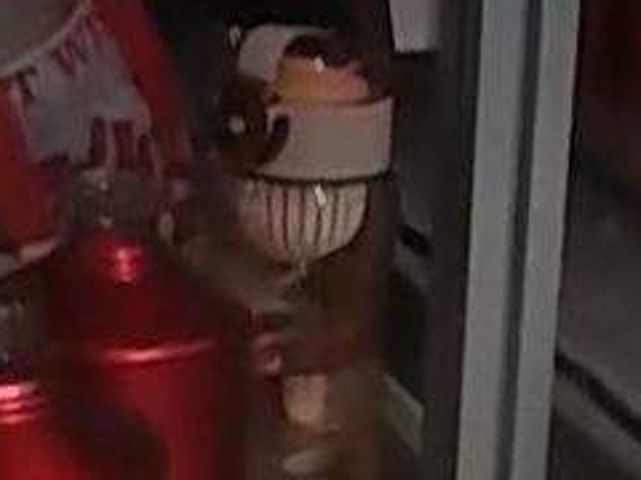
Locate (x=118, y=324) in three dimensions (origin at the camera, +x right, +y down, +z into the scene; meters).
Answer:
(-0.061, 0.026, 0.534)

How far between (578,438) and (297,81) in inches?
8.32

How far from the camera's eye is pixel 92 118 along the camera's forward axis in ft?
3.59

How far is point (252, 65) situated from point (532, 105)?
0.12 m

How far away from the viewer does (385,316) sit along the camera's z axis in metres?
0.80

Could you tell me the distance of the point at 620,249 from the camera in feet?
3.77

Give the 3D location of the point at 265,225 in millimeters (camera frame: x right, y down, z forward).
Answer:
(-22, -6, 703)

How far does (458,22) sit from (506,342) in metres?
0.14

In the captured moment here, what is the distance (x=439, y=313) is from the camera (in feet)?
2.60

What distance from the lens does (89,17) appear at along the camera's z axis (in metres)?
1.19

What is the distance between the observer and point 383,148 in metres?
0.72

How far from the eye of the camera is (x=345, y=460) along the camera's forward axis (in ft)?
2.65

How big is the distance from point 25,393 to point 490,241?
333 millimetres

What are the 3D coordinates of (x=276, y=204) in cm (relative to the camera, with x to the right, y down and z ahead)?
(-1.7, -1.4, 70.4)

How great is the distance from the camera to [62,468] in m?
0.41

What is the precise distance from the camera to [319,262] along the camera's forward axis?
28.96 inches
